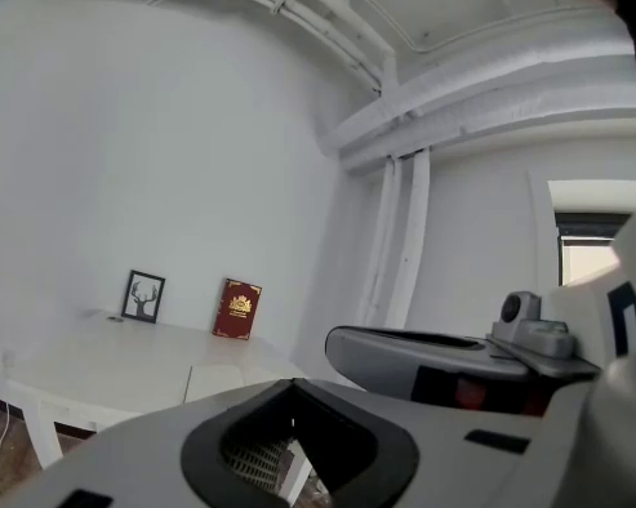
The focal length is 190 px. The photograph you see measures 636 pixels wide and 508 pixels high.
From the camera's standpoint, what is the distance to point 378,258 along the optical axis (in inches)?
39.48

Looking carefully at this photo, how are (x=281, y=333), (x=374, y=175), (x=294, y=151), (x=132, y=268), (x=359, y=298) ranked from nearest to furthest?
(x=132, y=268)
(x=281, y=333)
(x=294, y=151)
(x=359, y=298)
(x=374, y=175)

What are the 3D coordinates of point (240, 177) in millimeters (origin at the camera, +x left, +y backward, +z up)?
(373, -901, 393)

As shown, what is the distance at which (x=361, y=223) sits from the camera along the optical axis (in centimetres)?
143.6

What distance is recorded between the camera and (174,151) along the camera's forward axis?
70.2cm

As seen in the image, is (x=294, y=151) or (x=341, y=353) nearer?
(x=341, y=353)

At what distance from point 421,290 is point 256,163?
109.0 cm

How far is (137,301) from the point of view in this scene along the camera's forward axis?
57.6 centimetres

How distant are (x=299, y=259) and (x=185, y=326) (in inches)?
27.17

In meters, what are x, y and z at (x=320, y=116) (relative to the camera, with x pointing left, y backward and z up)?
(-0.044, -1.254, 0.966)

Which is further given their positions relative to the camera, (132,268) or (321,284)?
(321,284)

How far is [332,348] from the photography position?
112 mm

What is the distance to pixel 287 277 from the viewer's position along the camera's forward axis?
3.422ft

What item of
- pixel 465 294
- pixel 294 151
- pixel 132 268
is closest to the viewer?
pixel 132 268

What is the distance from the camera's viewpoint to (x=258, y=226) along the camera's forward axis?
0.95 m

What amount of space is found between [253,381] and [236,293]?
1.492ft

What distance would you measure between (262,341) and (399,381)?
94.9 centimetres

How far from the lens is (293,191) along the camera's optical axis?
1.09m

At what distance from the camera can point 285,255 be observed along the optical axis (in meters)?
1.04

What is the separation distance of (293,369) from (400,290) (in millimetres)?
570

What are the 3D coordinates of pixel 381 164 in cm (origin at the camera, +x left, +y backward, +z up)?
(-42.8, -126.4, 60.0)

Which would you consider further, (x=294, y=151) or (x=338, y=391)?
(x=294, y=151)

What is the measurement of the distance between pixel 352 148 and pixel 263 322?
4.068ft
